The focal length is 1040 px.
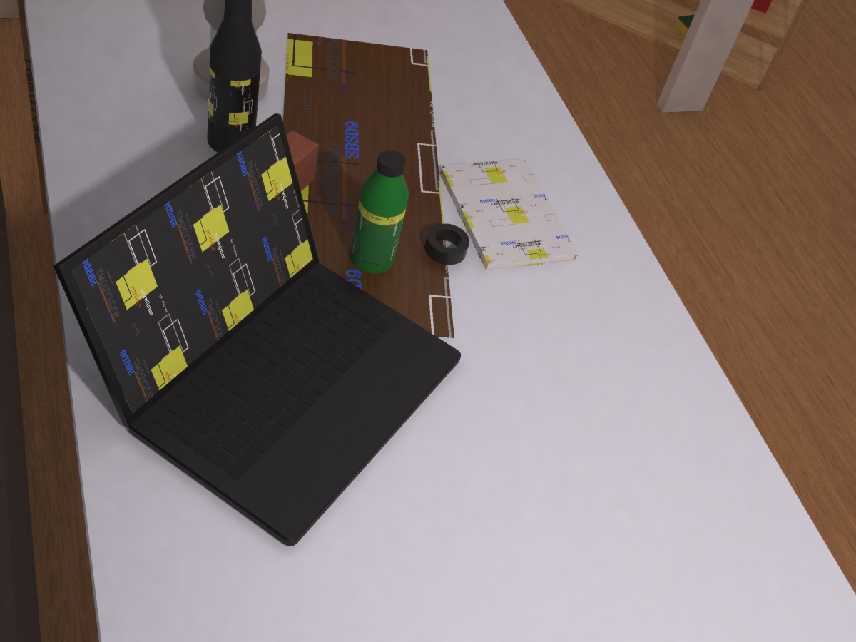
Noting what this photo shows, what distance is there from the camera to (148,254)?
982 mm

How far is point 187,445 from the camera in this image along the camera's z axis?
1.007 meters

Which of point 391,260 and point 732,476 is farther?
point 391,260

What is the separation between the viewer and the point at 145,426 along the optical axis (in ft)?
3.323

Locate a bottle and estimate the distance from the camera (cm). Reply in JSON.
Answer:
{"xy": [380, 215], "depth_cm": 115.1}

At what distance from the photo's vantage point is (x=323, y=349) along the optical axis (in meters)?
1.115

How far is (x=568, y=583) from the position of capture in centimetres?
100.1

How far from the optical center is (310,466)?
101.8 cm

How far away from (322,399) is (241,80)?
411 millimetres

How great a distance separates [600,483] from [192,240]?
1.591 feet

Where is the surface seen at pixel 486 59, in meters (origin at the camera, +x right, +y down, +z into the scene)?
(0.088, -0.390, 1.555)

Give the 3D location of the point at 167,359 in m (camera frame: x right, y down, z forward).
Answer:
(-0.258, 0.038, 1.032)

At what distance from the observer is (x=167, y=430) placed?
1.014 meters

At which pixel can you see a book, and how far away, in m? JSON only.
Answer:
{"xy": [506, 214], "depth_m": 1.317}

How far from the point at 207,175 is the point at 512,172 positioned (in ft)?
1.583

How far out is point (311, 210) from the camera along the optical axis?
1.270 meters

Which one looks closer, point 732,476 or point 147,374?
point 147,374

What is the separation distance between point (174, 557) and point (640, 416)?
52.1cm

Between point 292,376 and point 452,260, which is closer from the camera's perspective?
point 292,376
